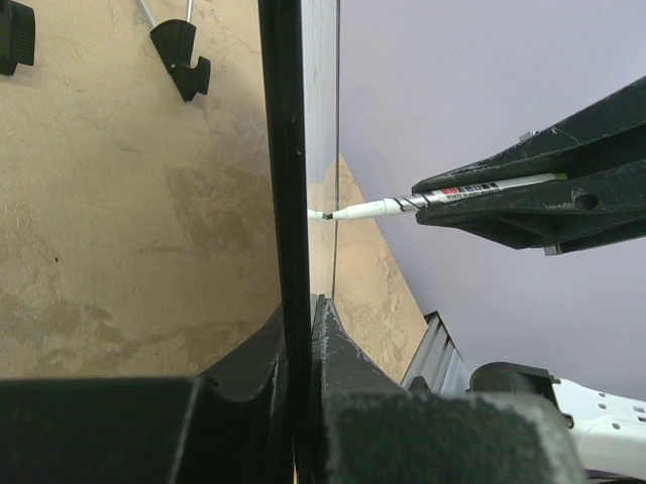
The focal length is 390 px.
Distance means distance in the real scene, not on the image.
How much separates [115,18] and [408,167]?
449 mm

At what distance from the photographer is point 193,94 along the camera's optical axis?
0.359 m

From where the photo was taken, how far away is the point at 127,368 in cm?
21.5

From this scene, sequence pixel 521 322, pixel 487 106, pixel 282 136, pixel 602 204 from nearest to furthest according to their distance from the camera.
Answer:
pixel 282 136 → pixel 602 204 → pixel 487 106 → pixel 521 322

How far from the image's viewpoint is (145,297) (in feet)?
0.797

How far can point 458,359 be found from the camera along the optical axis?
66.3cm

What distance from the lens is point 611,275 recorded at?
1.849ft

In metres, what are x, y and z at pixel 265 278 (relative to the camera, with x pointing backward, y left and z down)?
(-0.349, 0.056, 0.030)

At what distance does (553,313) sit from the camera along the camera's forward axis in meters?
0.604

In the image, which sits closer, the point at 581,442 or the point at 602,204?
the point at 602,204

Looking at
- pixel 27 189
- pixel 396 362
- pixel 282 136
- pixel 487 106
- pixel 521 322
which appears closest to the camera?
pixel 282 136

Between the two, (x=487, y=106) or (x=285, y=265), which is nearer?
(x=285, y=265)

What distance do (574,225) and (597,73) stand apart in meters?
0.447

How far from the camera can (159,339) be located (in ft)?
0.784

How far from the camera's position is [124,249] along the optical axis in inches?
9.65

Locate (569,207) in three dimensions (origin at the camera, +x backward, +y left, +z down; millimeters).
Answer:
(-187, -116, -18)

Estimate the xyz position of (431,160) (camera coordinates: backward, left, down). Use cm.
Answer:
(-63.1, -16.4, -13.6)

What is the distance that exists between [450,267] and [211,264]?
45.6 cm

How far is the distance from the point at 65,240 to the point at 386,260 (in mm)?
458

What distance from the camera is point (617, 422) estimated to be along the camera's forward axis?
328mm

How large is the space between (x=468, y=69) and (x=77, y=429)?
0.658 m

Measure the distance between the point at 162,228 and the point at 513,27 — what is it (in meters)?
0.555

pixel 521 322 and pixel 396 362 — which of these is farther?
pixel 521 322
